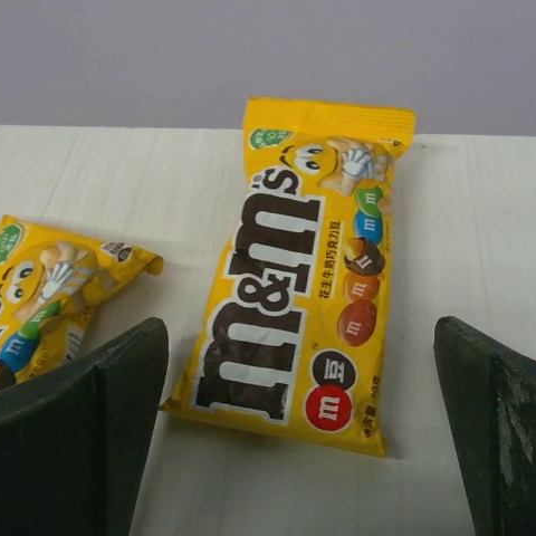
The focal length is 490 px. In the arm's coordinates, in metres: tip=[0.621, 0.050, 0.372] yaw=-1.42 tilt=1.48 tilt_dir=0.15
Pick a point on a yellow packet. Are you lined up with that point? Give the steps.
Yellow packet: at (281, 373)
Where the gripper would land if lowered straight down: (300, 325)
Offset right in the picture ≈ -0.005 m
Offset up in the picture ≈ -0.017 m
Picture right, in the arm's axes = (cos(yaw), sin(yaw)) = (cos(-1.42), sin(-1.42)) = (0.150, -0.989)
Picture up, in the arm's axes = (-sin(yaw), cos(yaw)) = (0.989, 0.150)
Move = offset right * picture right + offset up * picture up = -0.005 * (0.150, -0.989) + (-0.017) * (0.989, 0.150) = (-0.018, 0.002) m
New position = tip + move = (0.621, 0.050) + (-0.018, 0.002) = (0.603, 0.052) m
Distance to move = sqrt((-0.018)^2 + 0.002^2) = 0.018 m
Lined up (within 0.02 m)? 0.018 < 0.02, so yes
